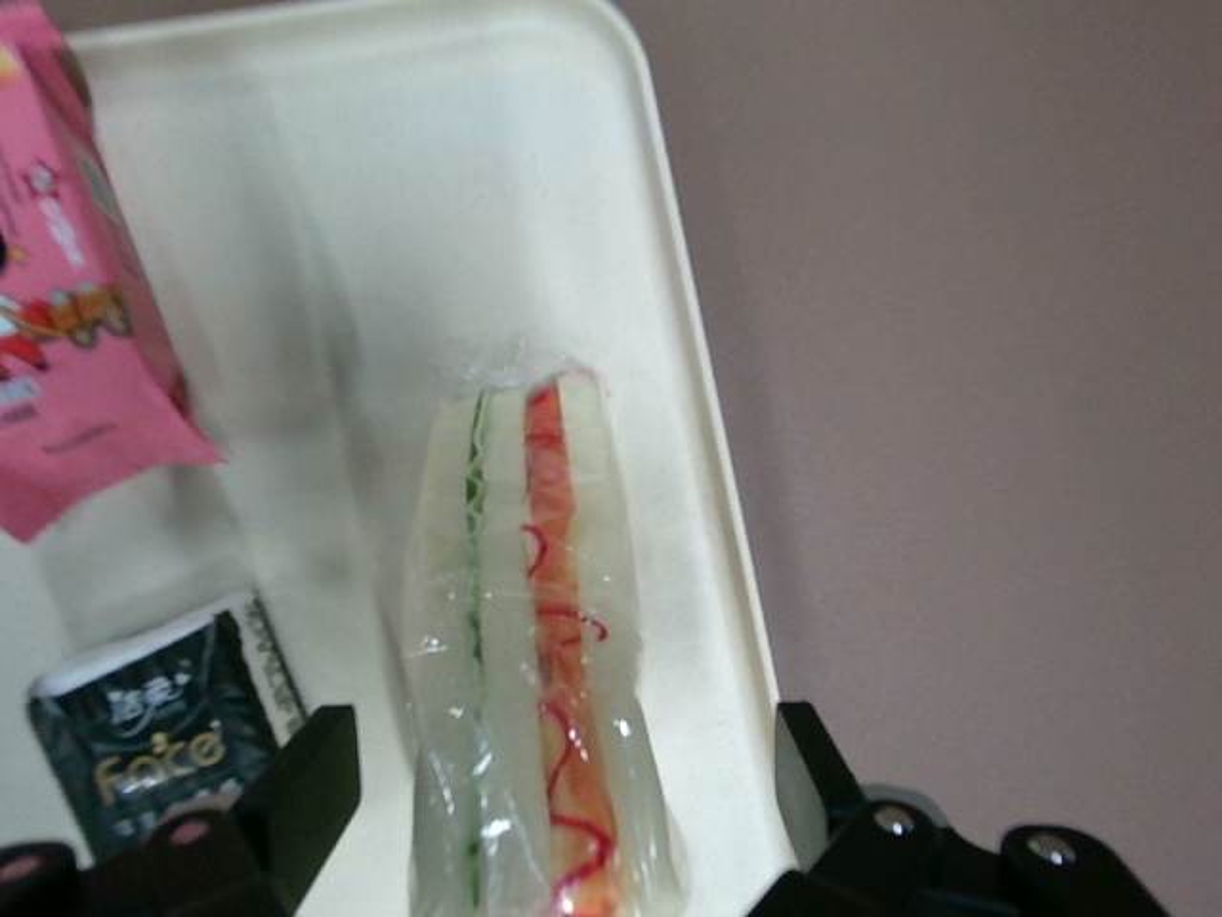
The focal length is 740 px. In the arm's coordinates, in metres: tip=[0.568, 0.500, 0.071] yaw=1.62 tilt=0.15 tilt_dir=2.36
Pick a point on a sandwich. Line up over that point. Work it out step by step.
Sandwich: at (535, 650)
Going straight down, the gripper lands at: (573, 712)
Gap right in the picture ≈ -0.007 m
Gap up in the picture ≈ 0.015 m
Picture right, in the arm's axes = (cos(yaw), sin(yaw)) = (cos(1.62), sin(1.62)) = (-0.049, 0.999)
Picture up, in the arm's axes = (-sin(yaw), cos(yaw)) = (-0.999, -0.049)
Move = gap right · picture right + gap up · picture up = -0.007 · (-0.049, 0.999) + 0.015 · (-0.999, -0.049) = (-0.015, -0.008) m
New position = tip + move = (0.568, 0.500) + (-0.015, -0.008) = (0.553, 0.492) m
Distance to move = √((-0.015)² + (-0.008)²) = 0.017 m
Lined up already (within 0.02 m)? 0.017 < 0.02, so yes
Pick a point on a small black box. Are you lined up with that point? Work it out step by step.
Small black box: at (144, 746)
Going straight down, the gripper lands at: (573, 712)
Gap right in the picture ≈ -0.109 m
Gap up in the picture ≈ -0.018 m
Picture right, in the arm's axes = (cos(yaw), sin(yaw)) = (cos(1.62), sin(1.62)) = (-0.049, 0.999)
Picture up, in the arm's axes = (-sin(yaw), cos(yaw)) = (-0.999, -0.049)
Move = gap right · picture right + gap up · picture up = -0.109 · (-0.049, 0.999) + (-0.018) · (-0.999, -0.049) = (0.023, -0.108) m
New position = tip + move = (0.568, 0.500) + (0.023, -0.108) = (0.591, 0.392) m
Distance to move = √(0.023² + (-0.108)²) = 0.110 m
Lined up (within 0.02 m)? 0.110 ≥ 0.02, so no
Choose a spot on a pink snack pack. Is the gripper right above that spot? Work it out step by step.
Pink snack pack: at (77, 306)
Going straight down, the gripper lands at: (573, 712)
Gap right in the picture ≈ -0.116 m
Gap up in the picture ≈ 0.093 m
Picture right, in the arm's axes = (cos(yaw), sin(yaw)) = (cos(1.62), sin(1.62)) = (-0.049, 0.999)
Picture up, in the arm's axes = (-sin(yaw), cos(yaw)) = (-0.999, -0.049)
Move = gap right · picture right + gap up · picture up = -0.116 · (-0.049, 0.999) + 0.093 · (-0.999, -0.049) = (-0.087, -0.120) m
New position = tip + move = (0.568, 0.500) + (-0.087, -0.120) = (0.481, 0.380) m
Distance to move = √((-0.087)² + (-0.120)²) = 0.148 m
Lined up (within 0.02 m)? 0.148 ≥ 0.02, so no
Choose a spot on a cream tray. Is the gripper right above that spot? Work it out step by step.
Cream tray: at (382, 190)
Going straight down, the gripper lands at: (573, 712)
Gap right in the picture ≈ -0.050 m
Gap up in the picture ≈ 0.133 m
Picture right, in the arm's axes = (cos(yaw), sin(yaw)) = (cos(1.62), sin(1.62)) = (-0.049, 0.999)
Picture up, in the arm's axes = (-sin(yaw), cos(yaw)) = (-0.999, -0.049)
Move = gap right · picture right + gap up · picture up = -0.050 · (-0.049, 0.999) + 0.133 · (-0.999, -0.049) = (-0.130, -0.056) m
New position = tip + move = (0.568, 0.500) + (-0.130, -0.056) = (0.438, 0.444) m
Distance to move = √((-0.130)² + (-0.056)²) = 0.142 m
Lined up (within 0.02 m)? 0.142 ≥ 0.02, so no
